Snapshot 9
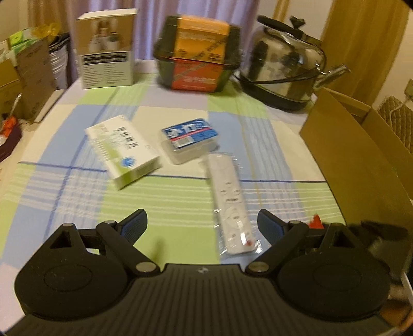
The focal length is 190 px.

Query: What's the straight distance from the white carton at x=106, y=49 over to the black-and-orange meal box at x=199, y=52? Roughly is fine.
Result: About 21 centimeters.
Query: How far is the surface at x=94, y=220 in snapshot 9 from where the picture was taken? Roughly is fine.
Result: About 20 centimeters.
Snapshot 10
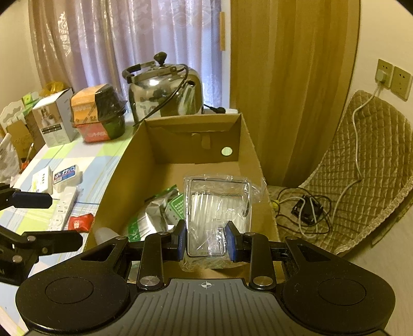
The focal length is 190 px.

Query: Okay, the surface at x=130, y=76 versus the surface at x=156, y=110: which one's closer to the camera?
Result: The surface at x=130, y=76.
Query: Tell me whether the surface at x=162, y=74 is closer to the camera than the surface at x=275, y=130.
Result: Yes.
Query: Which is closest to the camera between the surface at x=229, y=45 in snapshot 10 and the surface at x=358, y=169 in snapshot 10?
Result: The surface at x=358, y=169 in snapshot 10.
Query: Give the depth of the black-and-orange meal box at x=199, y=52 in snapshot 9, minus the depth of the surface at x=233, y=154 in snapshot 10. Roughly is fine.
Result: -11 centimeters.
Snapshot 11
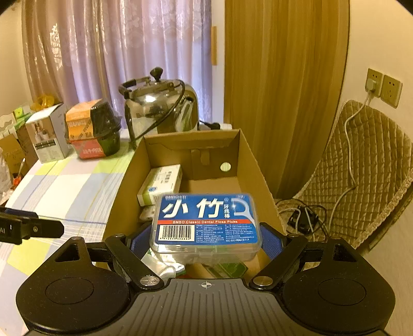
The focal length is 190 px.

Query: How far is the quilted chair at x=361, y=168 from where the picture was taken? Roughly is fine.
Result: About 48 centimeters.
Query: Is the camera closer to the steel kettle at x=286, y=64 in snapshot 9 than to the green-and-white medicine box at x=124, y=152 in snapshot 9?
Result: No.
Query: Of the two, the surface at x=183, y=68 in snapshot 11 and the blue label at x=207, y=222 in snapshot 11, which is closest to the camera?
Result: The blue label at x=207, y=222 in snapshot 11.
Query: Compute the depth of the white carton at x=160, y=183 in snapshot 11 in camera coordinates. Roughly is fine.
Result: About 36 centimeters.
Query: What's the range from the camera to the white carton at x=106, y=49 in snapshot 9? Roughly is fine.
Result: About 33 centimeters.
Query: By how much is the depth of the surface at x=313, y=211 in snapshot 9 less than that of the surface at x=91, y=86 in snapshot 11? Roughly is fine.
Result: 98 centimeters.
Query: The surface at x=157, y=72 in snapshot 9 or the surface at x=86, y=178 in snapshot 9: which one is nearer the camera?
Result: The surface at x=86, y=178 in snapshot 9.
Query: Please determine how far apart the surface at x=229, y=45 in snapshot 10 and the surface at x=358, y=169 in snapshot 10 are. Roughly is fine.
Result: About 60 centimeters.
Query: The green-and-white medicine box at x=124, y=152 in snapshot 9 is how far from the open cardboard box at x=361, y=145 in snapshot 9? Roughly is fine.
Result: About 36 centimeters.
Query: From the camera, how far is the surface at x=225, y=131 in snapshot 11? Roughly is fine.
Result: About 39 centimeters.
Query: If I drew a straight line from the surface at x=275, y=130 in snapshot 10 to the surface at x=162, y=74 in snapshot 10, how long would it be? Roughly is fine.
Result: About 51 centimeters.
